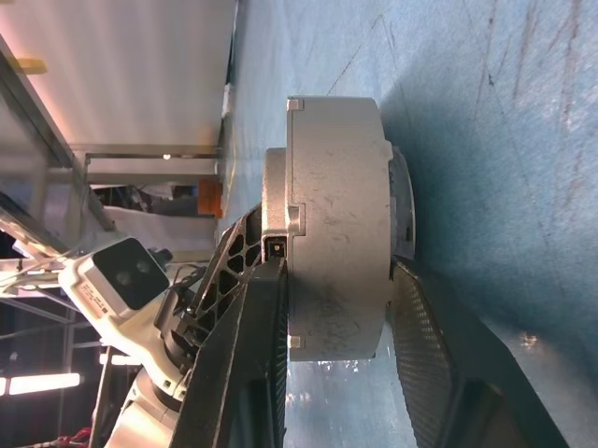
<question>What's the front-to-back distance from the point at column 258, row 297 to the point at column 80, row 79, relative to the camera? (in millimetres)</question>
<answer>727</answer>
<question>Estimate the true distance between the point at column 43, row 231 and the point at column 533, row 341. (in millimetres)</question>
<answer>935</answer>
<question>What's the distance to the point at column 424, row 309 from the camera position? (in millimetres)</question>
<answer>72</answer>
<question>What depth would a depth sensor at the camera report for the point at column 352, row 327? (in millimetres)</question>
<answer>99</answer>
